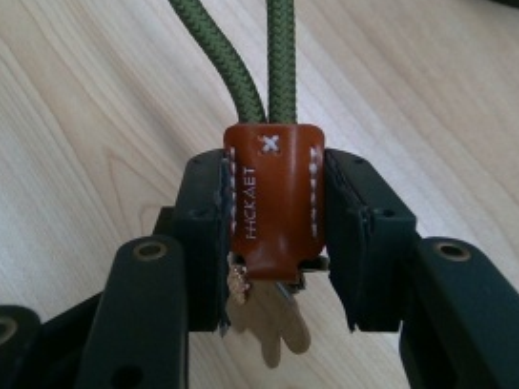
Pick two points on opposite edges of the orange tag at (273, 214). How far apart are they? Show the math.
Actual size ≈ 3.4 cm
Edges: (273, 124), (273, 279)
Apparent size = 279 − 124 = 155 px
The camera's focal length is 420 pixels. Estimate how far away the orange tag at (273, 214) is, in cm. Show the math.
Distance = focal length × actual size / apparent size = 420 × 3.4 / 155 = 9.2 cm
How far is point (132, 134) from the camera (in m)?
0.192
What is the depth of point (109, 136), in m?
0.192
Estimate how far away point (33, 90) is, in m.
0.195
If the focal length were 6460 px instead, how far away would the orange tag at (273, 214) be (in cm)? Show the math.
Distance = focal length × actual size / apparent size = 6460 × 3.4 / 155 = 141.7 cm
